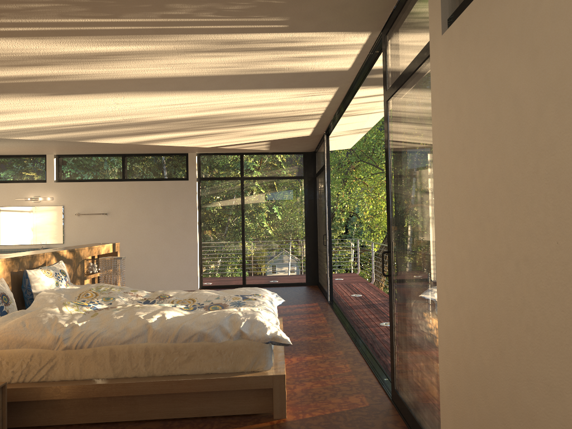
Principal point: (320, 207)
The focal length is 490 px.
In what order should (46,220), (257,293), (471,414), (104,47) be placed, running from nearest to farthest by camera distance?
(471,414), (104,47), (257,293), (46,220)

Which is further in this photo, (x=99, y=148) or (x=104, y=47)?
(x=99, y=148)

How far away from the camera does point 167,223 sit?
29.1 feet

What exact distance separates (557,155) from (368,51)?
2712 mm

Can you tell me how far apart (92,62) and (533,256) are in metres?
2.73

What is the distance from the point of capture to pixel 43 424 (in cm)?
298

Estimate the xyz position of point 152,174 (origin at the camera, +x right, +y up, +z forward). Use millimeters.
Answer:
(-3047, 599, 8937)

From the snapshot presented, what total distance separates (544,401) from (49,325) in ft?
9.56

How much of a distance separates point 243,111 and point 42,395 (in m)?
3.05

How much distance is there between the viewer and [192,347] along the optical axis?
308 centimetres

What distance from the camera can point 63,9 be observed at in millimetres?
2276

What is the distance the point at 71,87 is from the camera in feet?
11.0

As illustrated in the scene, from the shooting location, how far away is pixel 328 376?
3.82 metres

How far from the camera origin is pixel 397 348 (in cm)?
310

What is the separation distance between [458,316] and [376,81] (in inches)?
127

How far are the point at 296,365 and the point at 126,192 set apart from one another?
19.4ft

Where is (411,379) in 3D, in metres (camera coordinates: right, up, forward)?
(0.51, -0.97, 2.78)

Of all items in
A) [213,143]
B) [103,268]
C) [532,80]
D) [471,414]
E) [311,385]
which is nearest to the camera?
[532,80]

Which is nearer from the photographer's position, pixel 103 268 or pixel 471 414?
pixel 471 414

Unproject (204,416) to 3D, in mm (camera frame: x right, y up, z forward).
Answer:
(-720, -1299, 3063)

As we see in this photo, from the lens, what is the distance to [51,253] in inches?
179

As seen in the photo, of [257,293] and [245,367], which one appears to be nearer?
[245,367]

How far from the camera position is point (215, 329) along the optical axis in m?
3.13
